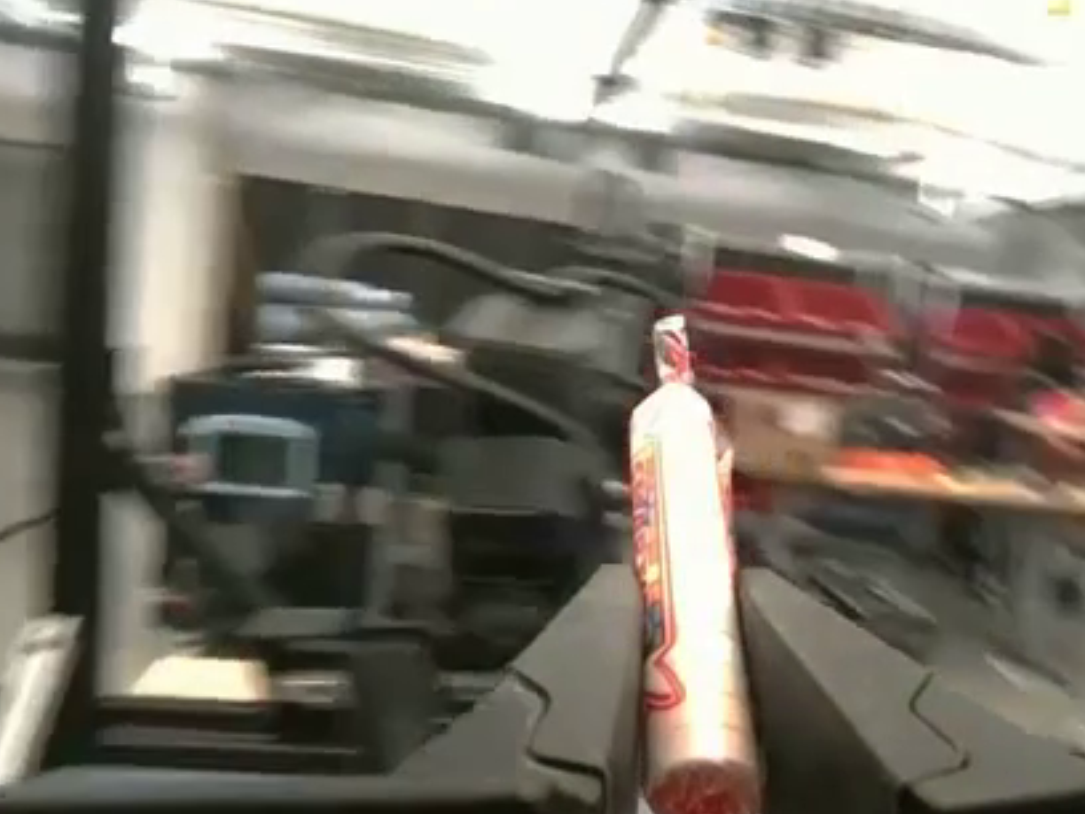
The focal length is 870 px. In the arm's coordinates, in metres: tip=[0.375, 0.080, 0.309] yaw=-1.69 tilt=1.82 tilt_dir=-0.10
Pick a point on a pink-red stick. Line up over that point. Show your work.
Pink-red stick: pixel (676, 543)
Going straight down, the gripper lands at: (691, 598)
Gap right in the image ≈ -0.003 m
Gap up in the image ≈ -0.003 m
Image right, in the arm's axes = (cos(yaw), sin(yaw)) = (cos(-1.69), sin(-1.69)) = (-0.119, -0.993)
Image up, in the arm's axes = (-sin(yaw), cos(yaw)) = (0.993, -0.119)
Move = gap right × image right + gap up × image up = -0.003 × (-0.119, -0.993) + (-0.003) × (0.993, -0.119) = (-0.003, 0.003) m
Goal = tip + move = (0.375, 0.080) + (-0.003, 0.003) = (0.372, 0.083) m
Distance to move = √((-0.003)² + 0.003²) = 0.004 m
Lined up before the move (within 0.02 m)? 0.004 < 0.02, so yes
